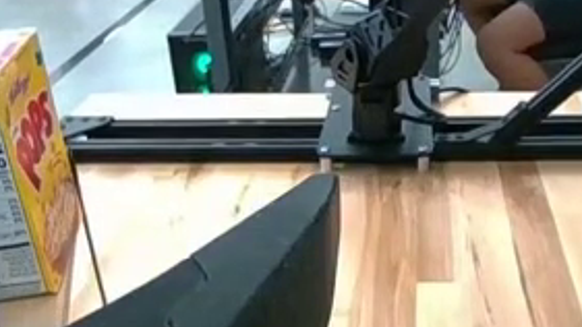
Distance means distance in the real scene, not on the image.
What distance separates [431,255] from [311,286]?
0.534 meters

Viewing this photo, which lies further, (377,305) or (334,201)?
(377,305)

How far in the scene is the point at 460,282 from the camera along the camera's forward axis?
56.9 cm

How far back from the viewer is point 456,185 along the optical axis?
0.697 metres

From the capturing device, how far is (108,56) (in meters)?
3.638

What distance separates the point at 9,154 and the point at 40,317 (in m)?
0.084

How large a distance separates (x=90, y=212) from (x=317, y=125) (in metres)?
0.260

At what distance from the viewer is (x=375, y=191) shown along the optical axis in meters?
0.707

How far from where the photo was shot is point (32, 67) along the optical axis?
0.377 metres

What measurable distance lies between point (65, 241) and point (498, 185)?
0.442 m

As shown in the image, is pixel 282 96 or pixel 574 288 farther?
pixel 282 96

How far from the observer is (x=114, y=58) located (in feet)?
11.816

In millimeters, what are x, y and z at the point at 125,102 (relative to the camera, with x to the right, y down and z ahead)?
(-211, -83, 932)

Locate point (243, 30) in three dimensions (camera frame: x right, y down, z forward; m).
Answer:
(-0.138, -0.408, 2.075)

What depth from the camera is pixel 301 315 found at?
0.086 meters

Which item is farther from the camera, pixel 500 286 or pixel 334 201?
pixel 500 286

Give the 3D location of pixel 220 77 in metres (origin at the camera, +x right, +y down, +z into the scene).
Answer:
(-0.193, -0.250, 1.984)

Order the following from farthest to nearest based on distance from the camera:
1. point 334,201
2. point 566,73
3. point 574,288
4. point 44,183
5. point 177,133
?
point 177,133 → point 566,73 → point 574,288 → point 44,183 → point 334,201

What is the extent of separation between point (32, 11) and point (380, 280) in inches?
166.12

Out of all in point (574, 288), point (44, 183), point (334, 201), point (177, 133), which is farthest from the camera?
point (177, 133)

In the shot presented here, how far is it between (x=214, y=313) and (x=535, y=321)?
1.658ft

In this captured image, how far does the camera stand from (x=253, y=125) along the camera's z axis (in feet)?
2.717

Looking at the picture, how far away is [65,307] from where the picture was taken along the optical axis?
0.380m
